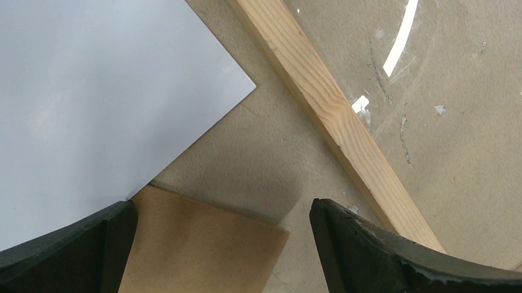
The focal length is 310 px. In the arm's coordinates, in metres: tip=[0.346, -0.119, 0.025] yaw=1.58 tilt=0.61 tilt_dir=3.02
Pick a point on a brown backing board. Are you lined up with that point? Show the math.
Brown backing board: pixel (198, 265)
Going straight down, the gripper lands at: (224, 197)
Error right in the image ≈ -0.014 m
Error up in the image ≈ -0.038 m
Image right, in the arm's axes = (cos(yaw), sin(yaw)) = (cos(1.58), sin(1.58)) = (-0.009, 1.000)
Image up, in the arm's axes = (-sin(yaw), cos(yaw)) = (-1.000, -0.009)
Move = error right × image right + error up × image up = -0.014 × (-0.009, 1.000) + (-0.038) × (-1.000, -0.009) = (0.038, -0.014) m
Goal = tip + move = (0.346, -0.119) + (0.038, -0.014) = (0.384, -0.133) m
Length of the move = √(0.038² + (-0.014)²) = 0.040 m
Lined up (within 0.02 m)? 0.040 ≥ 0.02, so no
